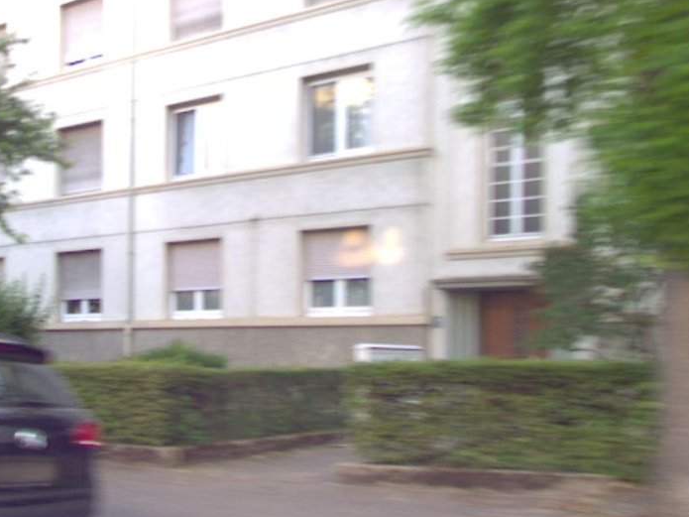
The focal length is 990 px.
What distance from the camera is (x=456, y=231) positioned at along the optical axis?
18.4 meters

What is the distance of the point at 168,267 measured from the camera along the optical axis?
2180 centimetres

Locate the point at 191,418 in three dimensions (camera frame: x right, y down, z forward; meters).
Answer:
(-1.95, 1.98, 12.46)

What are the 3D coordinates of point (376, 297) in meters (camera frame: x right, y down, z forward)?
(0.54, 0.70, 18.89)

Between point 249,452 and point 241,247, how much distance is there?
795 centimetres

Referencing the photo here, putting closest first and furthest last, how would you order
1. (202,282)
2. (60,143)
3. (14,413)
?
1. (14,413)
2. (60,143)
3. (202,282)

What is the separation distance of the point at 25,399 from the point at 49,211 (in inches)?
735

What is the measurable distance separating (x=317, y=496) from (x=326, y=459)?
10.4ft

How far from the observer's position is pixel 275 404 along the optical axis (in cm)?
1454

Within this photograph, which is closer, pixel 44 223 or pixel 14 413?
pixel 14 413

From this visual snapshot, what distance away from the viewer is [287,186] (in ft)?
65.9

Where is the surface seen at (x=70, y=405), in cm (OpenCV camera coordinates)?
(-181, 94, 633)

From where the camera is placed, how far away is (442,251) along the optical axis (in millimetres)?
18445

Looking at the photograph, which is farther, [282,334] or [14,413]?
[282,334]

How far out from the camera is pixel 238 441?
1339cm

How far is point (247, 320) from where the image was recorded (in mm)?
20295

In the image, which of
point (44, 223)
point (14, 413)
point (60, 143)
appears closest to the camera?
point (14, 413)

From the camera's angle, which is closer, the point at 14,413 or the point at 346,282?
the point at 14,413

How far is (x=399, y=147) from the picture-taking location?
18.9 m

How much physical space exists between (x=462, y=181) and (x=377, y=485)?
9085mm

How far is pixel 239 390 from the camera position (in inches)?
533

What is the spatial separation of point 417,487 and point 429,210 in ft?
29.9

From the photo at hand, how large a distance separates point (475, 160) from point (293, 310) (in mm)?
4441
